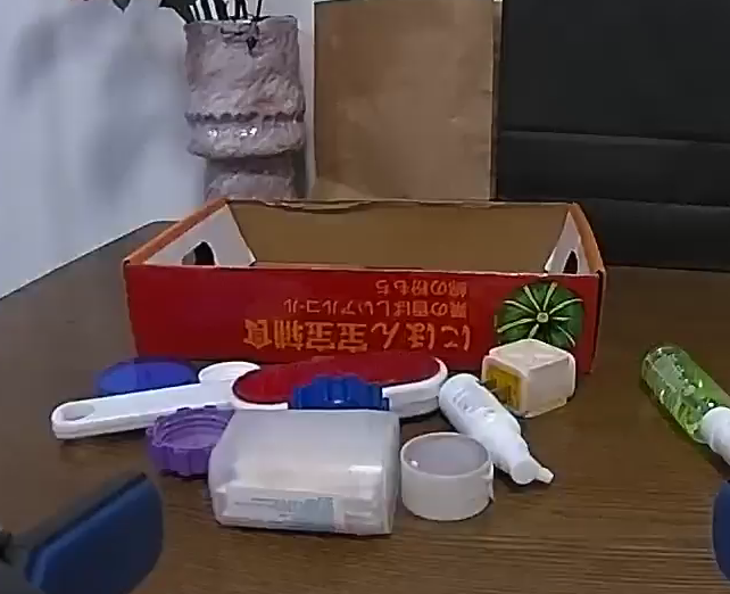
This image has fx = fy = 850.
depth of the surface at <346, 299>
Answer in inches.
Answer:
~22.1 inches
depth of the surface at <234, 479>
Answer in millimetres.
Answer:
~384 millimetres
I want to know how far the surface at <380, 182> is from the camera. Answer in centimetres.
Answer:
~89.8 centimetres
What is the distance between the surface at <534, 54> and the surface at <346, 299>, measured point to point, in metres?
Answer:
~0.368 metres
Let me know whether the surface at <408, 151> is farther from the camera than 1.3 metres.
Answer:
no
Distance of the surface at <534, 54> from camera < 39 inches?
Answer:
yes
